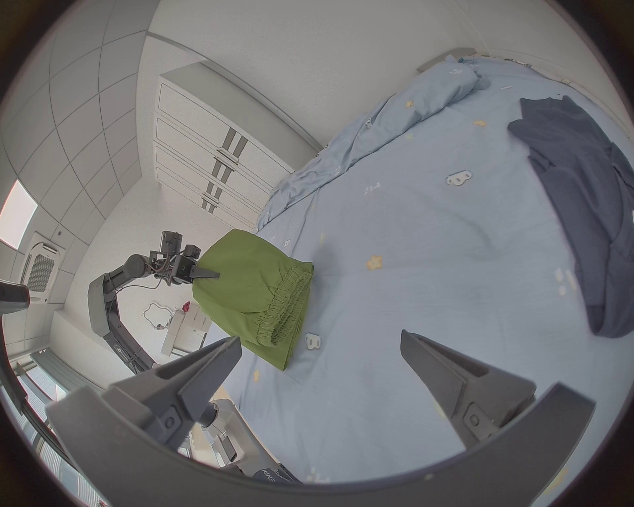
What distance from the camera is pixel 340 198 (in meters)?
0.555

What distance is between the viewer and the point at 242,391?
1.326ft

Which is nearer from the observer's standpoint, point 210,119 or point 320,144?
point 210,119

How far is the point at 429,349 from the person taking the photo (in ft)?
0.201

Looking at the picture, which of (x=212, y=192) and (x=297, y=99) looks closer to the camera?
(x=297, y=99)

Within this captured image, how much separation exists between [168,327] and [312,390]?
3.563 m

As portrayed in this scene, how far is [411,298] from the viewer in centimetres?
22.9

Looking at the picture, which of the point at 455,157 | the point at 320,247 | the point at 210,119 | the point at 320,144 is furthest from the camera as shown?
the point at 320,144

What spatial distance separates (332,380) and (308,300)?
191 mm

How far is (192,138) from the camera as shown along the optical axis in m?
1.194

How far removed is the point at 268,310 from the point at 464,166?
0.480 meters

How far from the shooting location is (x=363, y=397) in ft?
0.648

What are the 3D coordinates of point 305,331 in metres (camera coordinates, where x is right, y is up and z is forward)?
(-0.023, -0.168, 0.359)

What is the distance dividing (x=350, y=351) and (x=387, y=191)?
1.189 feet

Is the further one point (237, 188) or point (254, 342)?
point (237, 188)

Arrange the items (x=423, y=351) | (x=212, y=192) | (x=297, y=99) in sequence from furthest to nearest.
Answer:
(x=212, y=192) → (x=297, y=99) → (x=423, y=351)

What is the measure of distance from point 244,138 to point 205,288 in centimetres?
136.1

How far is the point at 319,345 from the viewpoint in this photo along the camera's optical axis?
1.018ft

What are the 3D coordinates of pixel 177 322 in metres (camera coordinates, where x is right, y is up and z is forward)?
(-2.515, -1.226, 2.447)

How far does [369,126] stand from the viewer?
56.7 centimetres

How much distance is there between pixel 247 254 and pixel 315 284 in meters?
0.176

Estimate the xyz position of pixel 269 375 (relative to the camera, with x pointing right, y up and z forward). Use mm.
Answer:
(-115, -298, 362)

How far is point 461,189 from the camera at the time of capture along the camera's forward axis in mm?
238
